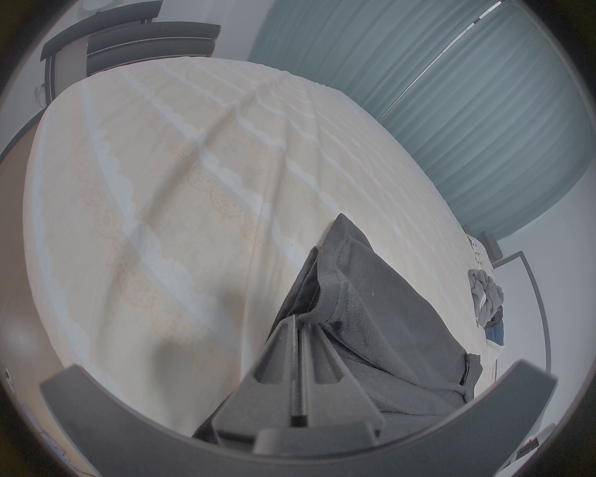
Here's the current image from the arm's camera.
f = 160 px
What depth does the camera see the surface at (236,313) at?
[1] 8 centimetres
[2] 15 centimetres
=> [1]
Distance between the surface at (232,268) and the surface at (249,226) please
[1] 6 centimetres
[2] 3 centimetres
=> [2]
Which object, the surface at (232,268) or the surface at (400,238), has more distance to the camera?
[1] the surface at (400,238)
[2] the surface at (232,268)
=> [1]
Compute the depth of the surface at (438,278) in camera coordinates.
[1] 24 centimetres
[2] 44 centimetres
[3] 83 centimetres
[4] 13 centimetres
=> [1]
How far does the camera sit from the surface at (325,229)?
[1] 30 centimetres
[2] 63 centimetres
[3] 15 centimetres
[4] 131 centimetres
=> [3]
